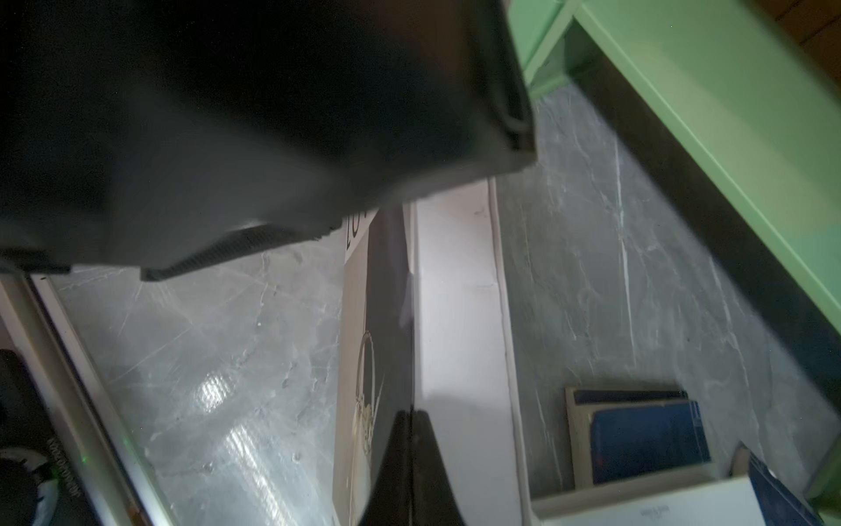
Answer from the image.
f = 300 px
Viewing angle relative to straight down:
19 deg
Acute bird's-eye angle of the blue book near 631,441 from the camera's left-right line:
4 deg
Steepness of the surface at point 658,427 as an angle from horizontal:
6 deg
